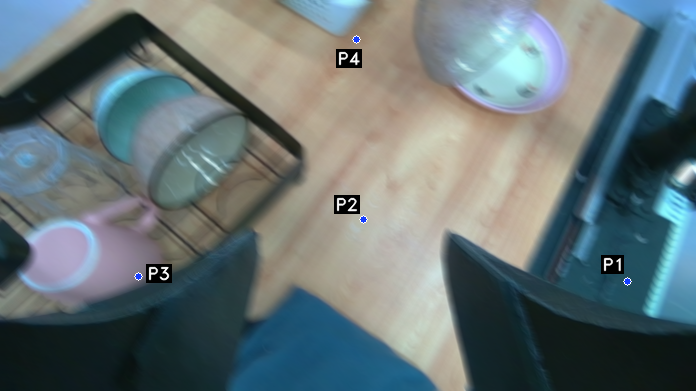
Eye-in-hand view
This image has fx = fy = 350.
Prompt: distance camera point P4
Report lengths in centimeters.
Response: 52.5 cm

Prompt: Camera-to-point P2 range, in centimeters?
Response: 44.6 cm

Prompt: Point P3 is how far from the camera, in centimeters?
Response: 31.9 cm

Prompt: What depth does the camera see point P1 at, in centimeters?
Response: 45.3 cm

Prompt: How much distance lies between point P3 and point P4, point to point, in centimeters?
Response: 42.2 cm

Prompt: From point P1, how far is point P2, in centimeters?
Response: 35.3 cm

